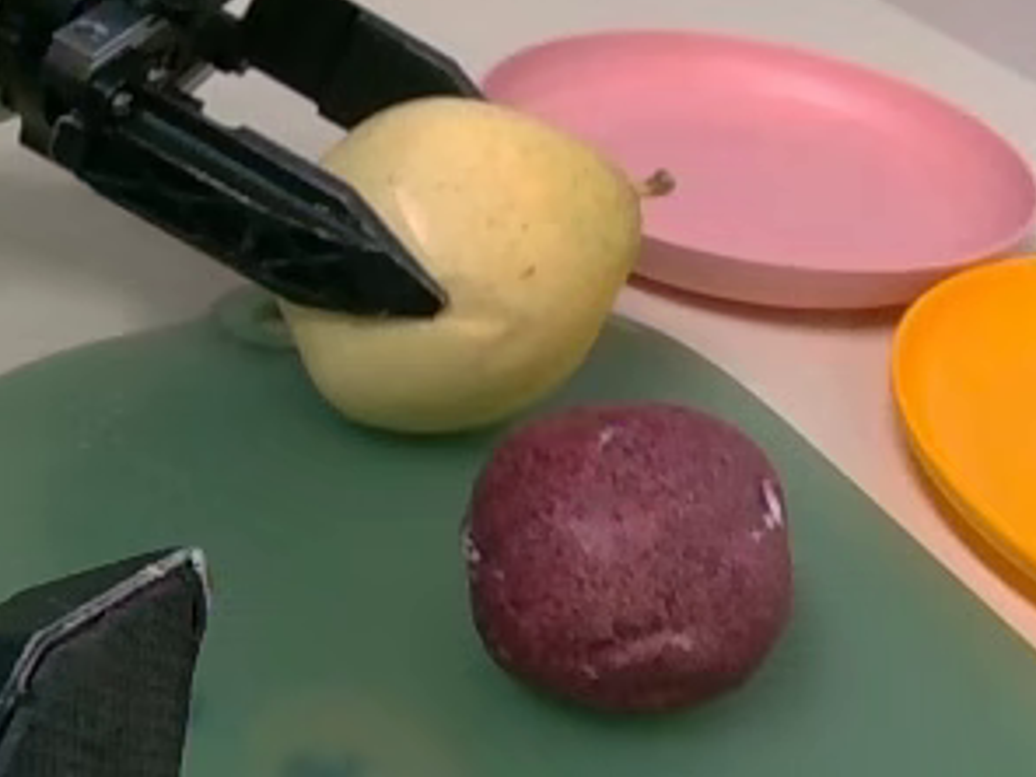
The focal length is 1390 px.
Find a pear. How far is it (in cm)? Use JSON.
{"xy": [512, 208], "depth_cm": 29.5}
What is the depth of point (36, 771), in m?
0.070
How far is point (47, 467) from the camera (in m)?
0.302
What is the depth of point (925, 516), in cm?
33.7
